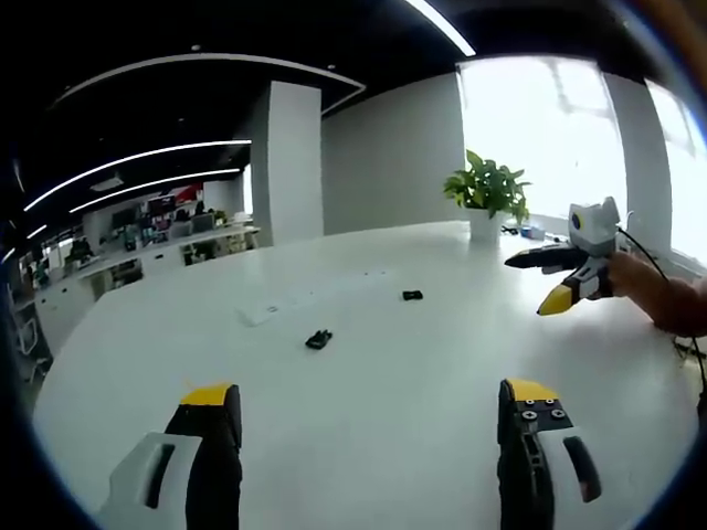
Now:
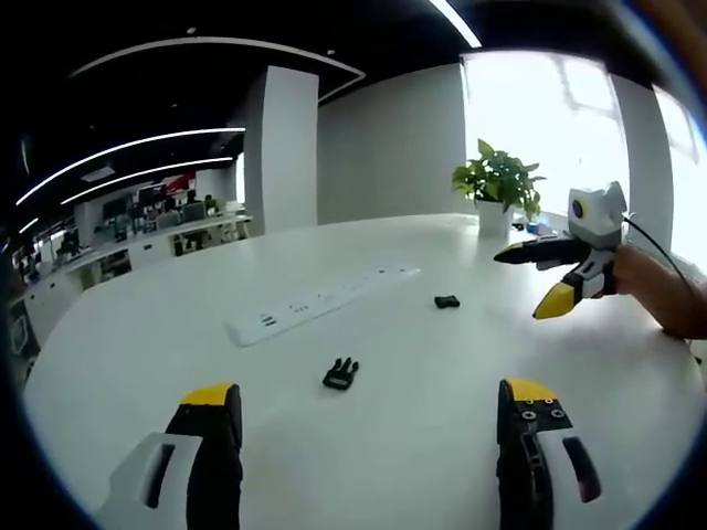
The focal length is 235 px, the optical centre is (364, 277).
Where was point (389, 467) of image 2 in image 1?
[339, 395]
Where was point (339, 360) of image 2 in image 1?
[319, 332]
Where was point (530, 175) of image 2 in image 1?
[517, 181]
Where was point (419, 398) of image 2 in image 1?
[370, 356]
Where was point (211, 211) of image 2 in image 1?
[219, 222]
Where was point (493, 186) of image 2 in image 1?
[479, 194]
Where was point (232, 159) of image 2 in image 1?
[239, 171]
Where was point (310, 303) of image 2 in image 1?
[305, 297]
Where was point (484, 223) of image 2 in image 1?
[474, 230]
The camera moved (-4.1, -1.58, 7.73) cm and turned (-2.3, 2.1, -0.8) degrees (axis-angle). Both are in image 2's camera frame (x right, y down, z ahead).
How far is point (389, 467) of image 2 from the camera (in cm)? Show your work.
In image 1: (339, 395)
Lens distortion: too large to triangulate
Estimated depth ≈ 9.5 cm
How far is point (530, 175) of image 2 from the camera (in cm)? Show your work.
In image 1: (517, 181)
Lens distortion: too large to triangulate
Estimated depth ≈ 64.5 cm
